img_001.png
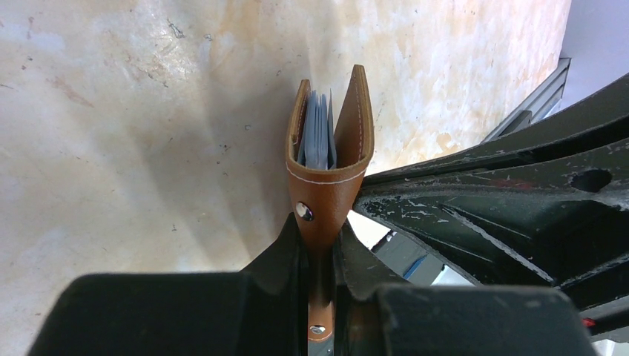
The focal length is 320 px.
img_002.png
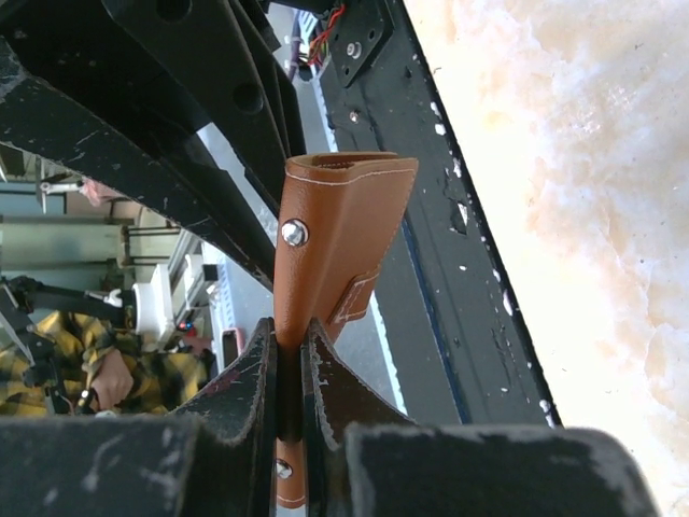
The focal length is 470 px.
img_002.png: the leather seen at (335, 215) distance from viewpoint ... 10.9 cm
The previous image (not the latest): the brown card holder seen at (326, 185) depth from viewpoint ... 8.9 cm
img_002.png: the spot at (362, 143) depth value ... 39.3 cm
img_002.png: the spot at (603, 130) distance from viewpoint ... 23.2 cm
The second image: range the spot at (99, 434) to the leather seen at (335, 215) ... 8.3 cm
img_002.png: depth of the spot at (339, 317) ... 14.2 cm
